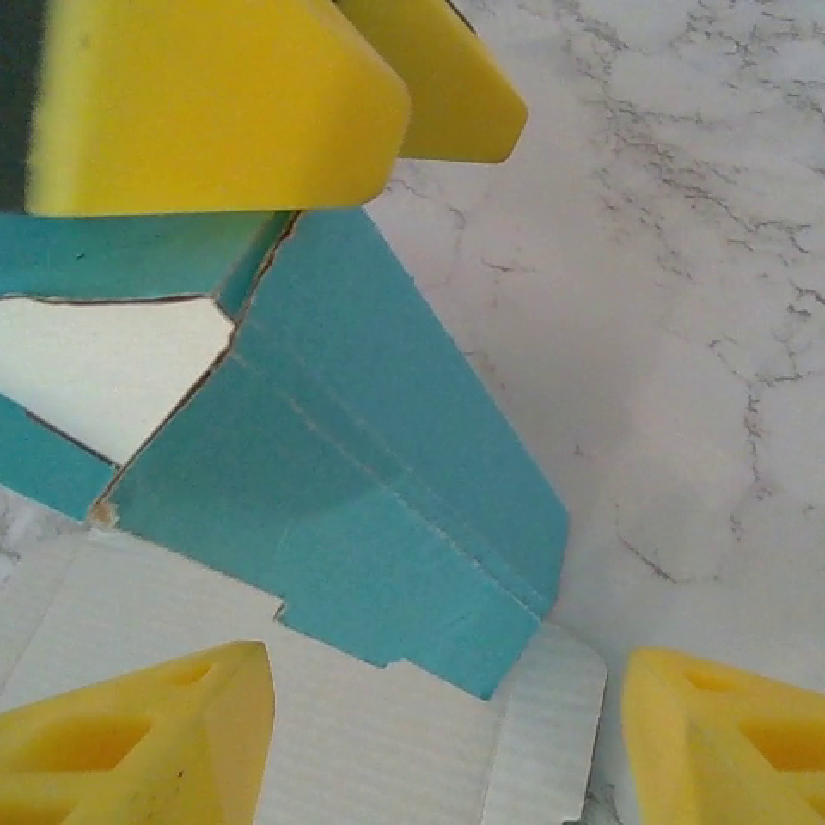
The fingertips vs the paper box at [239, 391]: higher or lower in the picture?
Lower.
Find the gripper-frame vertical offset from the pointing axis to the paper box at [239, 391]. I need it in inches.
Up 1.6 inches.
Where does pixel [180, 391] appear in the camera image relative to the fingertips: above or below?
Above.
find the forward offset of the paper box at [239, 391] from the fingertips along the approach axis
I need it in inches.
0.3 inches.
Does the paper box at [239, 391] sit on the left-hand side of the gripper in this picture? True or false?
True.
